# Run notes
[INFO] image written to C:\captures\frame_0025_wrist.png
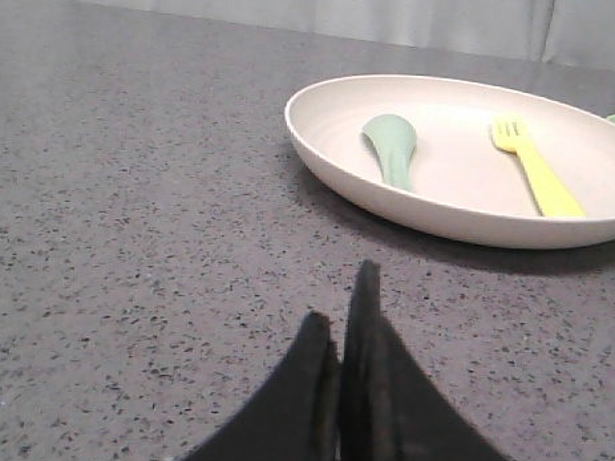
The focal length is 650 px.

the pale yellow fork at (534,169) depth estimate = 15 in
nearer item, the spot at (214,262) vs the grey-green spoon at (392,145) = the spot at (214,262)
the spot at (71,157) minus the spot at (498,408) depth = 6 in
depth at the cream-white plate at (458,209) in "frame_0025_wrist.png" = 11 in
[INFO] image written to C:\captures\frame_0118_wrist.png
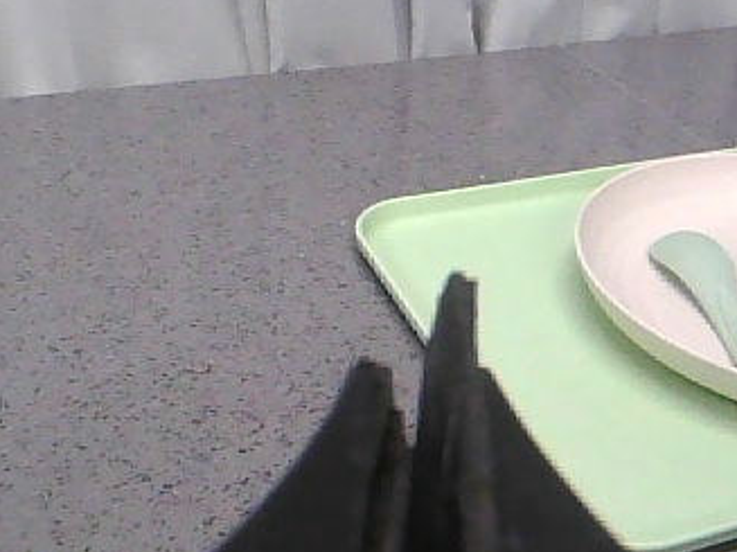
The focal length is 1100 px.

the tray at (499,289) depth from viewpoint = 21 in
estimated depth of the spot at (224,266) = 22 in
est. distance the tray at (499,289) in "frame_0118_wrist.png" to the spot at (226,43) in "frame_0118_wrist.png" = 13 in
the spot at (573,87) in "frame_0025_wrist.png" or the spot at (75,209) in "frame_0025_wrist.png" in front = the spot at (75,209) in "frame_0025_wrist.png"
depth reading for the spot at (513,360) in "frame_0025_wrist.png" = 10 in
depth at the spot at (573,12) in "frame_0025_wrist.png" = 27 in
